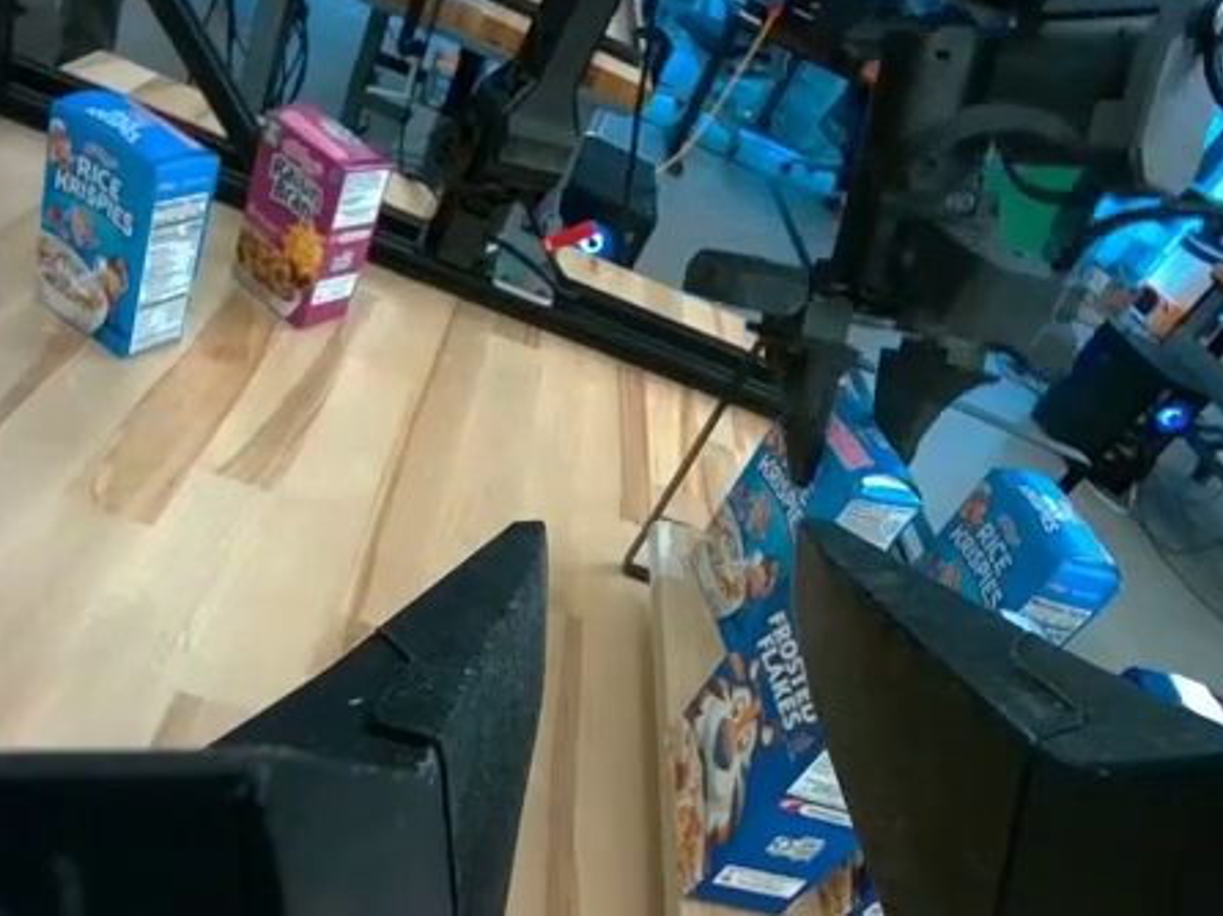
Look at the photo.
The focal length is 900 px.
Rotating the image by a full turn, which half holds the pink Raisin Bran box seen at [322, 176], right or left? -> Left.
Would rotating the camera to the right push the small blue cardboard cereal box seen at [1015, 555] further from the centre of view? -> No.
